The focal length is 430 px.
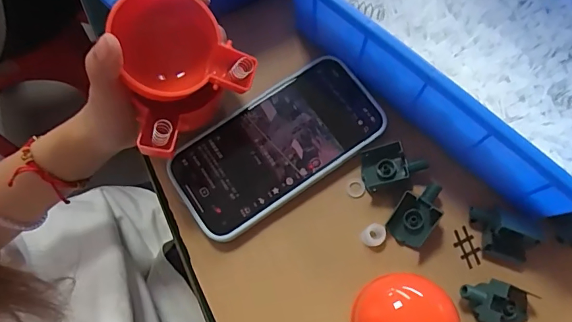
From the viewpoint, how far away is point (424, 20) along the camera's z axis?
0.998 feet

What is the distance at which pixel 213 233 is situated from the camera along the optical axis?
0.286m

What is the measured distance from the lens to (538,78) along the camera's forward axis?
0.991ft

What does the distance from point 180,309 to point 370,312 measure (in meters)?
0.228

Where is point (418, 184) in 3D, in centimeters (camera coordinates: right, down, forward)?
(9.3, 1.6, 30.4)

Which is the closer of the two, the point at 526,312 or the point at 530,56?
the point at 526,312

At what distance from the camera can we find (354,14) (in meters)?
0.257

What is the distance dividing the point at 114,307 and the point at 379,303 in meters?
0.192

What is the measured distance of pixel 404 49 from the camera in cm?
24.7

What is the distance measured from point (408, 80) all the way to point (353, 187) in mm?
83

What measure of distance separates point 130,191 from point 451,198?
1.269 feet

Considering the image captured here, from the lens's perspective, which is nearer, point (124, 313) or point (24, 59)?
point (124, 313)

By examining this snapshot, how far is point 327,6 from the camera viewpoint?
270mm

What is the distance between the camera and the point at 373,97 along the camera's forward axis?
31.7 centimetres

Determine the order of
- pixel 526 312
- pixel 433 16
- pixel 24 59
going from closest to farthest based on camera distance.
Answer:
pixel 526 312 < pixel 433 16 < pixel 24 59

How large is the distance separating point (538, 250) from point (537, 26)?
0.535 ft

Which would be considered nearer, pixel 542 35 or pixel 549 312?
pixel 549 312

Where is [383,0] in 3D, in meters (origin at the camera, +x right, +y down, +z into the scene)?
(0.070, -0.116, 0.312)

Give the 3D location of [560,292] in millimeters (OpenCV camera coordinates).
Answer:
(180, 86, 282)

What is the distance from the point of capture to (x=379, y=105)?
31.3cm

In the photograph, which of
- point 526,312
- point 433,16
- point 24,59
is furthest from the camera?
point 24,59

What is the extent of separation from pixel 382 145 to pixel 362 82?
0.053m

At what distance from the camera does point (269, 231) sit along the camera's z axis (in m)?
0.297
